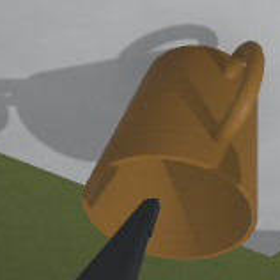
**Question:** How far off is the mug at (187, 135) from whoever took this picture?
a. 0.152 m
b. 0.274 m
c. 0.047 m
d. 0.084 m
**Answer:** a

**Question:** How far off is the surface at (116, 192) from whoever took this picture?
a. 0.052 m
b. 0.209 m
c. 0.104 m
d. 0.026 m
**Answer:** b

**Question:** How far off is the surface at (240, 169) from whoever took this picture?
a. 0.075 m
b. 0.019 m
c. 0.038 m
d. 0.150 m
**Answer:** d

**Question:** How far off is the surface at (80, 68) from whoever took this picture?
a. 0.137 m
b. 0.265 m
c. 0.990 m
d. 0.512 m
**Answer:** b

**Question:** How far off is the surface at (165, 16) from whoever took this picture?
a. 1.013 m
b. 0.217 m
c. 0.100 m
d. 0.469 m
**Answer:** b

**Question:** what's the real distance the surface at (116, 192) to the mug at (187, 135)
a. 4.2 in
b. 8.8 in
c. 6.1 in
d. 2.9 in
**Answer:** d

